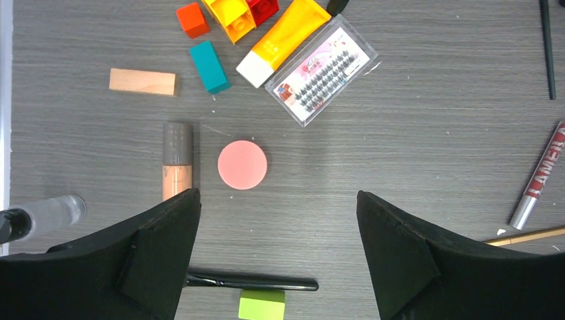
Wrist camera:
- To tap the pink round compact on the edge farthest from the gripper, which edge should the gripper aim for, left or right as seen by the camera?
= left
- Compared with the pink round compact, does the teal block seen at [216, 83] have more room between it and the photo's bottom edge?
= yes
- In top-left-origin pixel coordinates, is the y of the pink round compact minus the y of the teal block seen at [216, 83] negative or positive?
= positive
